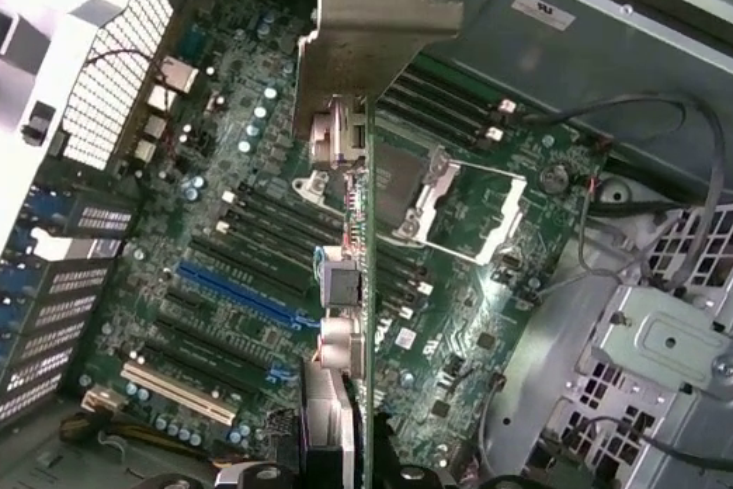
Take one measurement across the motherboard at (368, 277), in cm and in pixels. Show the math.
Actual size ≈ 29.6 cm
Edge pixels: (133, 176), (516, 342)
Size in pixels = √((516 - 133)² + (342 - 176)²) = 417 px
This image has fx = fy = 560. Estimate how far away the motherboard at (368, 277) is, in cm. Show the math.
Distance = focal length · actual size / size in pixels = 560 · 29.6 / 417 = 39.8 cm
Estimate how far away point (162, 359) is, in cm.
39.5
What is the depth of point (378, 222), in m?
0.388
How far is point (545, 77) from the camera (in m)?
0.343
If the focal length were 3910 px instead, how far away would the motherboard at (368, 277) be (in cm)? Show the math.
Distance = focal length · actual size / size in pixels = 3910 · 29.6 / 417 = 277.5 cm
